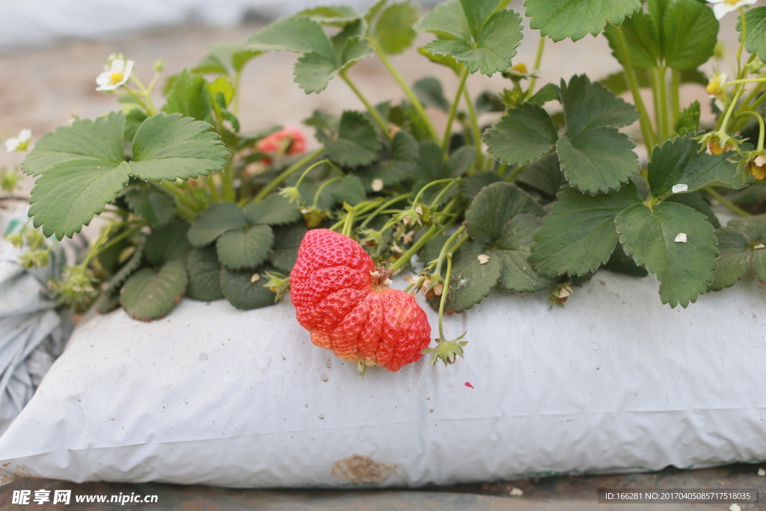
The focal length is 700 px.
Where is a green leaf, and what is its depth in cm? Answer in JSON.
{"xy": [580, 231], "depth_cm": 27.6}
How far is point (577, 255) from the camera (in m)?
0.27
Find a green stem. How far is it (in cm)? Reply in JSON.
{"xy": [636, 94], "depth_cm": 33.3}
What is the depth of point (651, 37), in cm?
31.4
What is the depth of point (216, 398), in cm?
29.2
